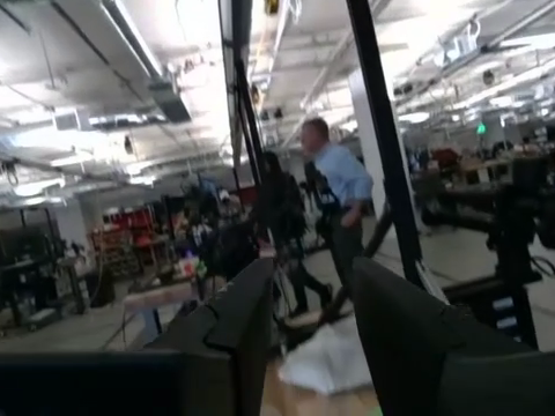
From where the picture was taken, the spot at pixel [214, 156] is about five hundred two centimetres away.
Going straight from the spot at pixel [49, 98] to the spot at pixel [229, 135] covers two hundred eight centimetres.
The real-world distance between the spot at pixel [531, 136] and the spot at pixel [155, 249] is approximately five hundred three centimetres.
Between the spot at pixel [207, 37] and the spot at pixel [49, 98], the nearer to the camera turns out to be the spot at pixel [207, 37].
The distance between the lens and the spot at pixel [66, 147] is four hundred eighty-seven centimetres.
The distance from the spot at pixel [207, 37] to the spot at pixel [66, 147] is two hundred sixty-four centimetres.
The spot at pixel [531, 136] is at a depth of four hundred sixty-four centimetres.
